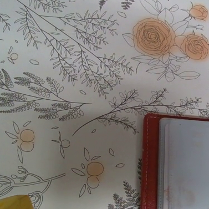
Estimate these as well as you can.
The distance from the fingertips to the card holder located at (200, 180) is 0.091 meters.
